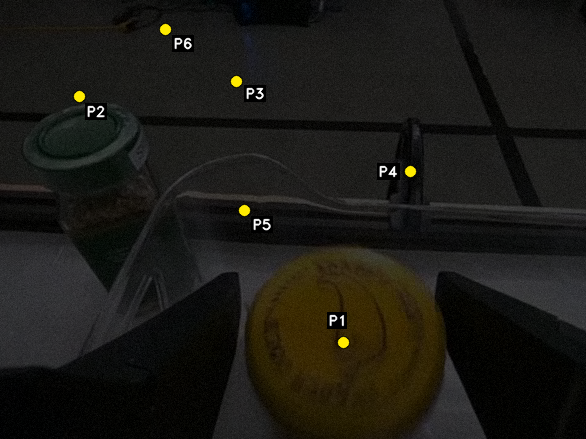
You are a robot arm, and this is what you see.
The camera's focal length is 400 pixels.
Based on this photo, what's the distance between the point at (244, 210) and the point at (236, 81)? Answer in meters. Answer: 1.94m
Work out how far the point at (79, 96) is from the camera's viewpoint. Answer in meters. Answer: 1.99m
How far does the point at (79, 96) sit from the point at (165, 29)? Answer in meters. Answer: 0.79m
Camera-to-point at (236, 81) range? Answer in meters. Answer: 2.05m
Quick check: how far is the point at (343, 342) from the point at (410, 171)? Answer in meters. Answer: 0.18m
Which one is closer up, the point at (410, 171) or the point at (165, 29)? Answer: the point at (410, 171)
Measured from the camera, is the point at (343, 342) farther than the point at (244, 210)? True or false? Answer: false
